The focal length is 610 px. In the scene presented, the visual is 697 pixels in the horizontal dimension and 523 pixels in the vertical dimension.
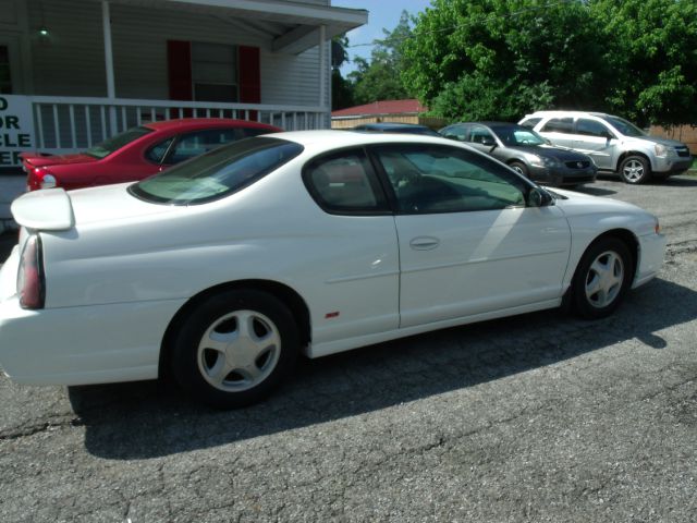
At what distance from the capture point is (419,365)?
3.94m

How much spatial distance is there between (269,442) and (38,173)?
463 cm

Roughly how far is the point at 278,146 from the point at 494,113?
64.4ft

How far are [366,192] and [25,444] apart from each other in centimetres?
225

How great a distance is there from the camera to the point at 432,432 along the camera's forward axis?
314 cm

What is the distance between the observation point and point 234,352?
326 centimetres

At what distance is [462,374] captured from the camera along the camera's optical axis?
3816 mm

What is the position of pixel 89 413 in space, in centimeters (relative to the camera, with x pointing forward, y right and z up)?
(332, -140, -82)

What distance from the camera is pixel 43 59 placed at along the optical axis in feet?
36.8

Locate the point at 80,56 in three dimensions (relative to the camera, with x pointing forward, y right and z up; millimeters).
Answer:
(11500, -5040, 3854)

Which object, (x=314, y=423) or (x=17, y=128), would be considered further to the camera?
(x=17, y=128)

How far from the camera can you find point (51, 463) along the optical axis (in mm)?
2861

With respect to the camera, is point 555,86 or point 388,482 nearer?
point 388,482

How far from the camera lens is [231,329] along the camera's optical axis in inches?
129

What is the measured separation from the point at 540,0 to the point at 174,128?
64.0 ft

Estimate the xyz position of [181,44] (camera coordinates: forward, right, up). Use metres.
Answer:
(12.05, -3.29, 4.27)

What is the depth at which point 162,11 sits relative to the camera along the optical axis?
11.8 meters

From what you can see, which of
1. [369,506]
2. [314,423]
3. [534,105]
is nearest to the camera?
[369,506]

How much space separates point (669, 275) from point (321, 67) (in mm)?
6926

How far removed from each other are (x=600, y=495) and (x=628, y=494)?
129 mm

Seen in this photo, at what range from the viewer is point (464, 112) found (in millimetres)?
22891

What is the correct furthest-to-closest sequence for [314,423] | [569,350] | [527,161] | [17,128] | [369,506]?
[527,161] → [17,128] → [569,350] → [314,423] → [369,506]

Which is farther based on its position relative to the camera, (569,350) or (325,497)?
(569,350)
